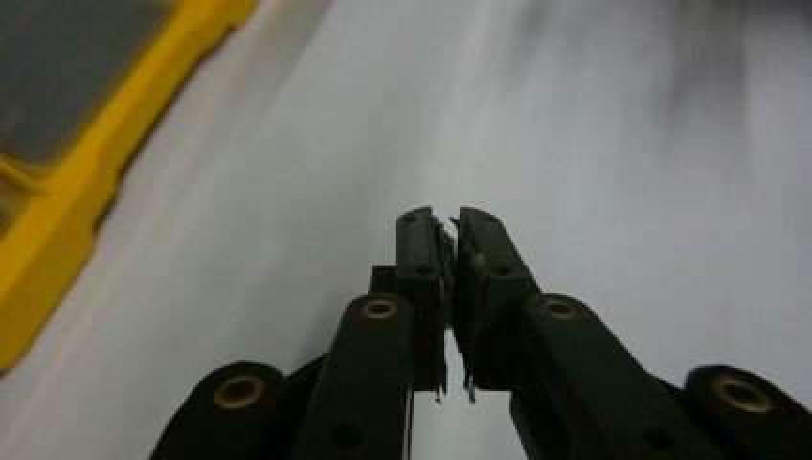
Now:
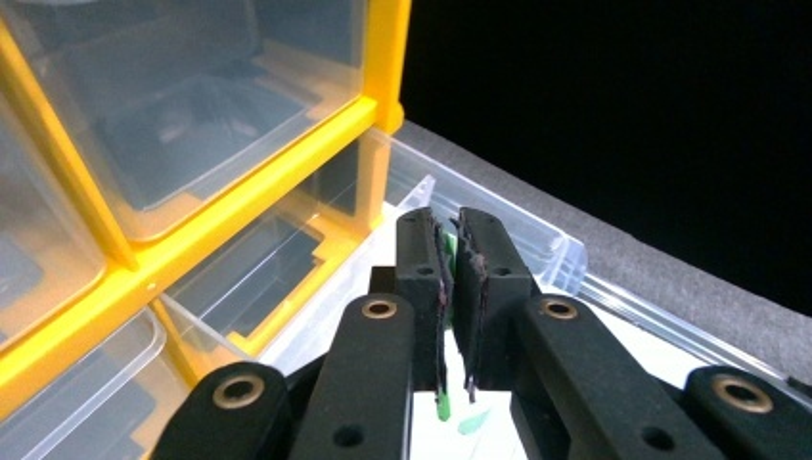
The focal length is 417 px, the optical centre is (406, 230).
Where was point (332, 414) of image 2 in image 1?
on the gripper
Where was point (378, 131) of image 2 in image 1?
out of view
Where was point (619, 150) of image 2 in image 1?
out of view
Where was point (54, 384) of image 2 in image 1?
out of view
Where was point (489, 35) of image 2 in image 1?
out of view
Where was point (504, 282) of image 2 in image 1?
on the gripper
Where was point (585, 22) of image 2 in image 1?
out of view
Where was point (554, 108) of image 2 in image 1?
out of view
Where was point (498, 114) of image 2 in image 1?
out of view
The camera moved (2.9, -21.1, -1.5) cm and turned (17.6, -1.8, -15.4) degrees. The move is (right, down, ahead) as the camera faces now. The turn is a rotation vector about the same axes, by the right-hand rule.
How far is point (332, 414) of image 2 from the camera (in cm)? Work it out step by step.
Same point in image 1: it moves with the camera, so can't triangulate
Depth ≈ 5.1 cm
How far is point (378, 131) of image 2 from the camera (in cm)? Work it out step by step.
Same point in image 1: out of view, so can't triangulate
Depth ≈ 20.0 cm
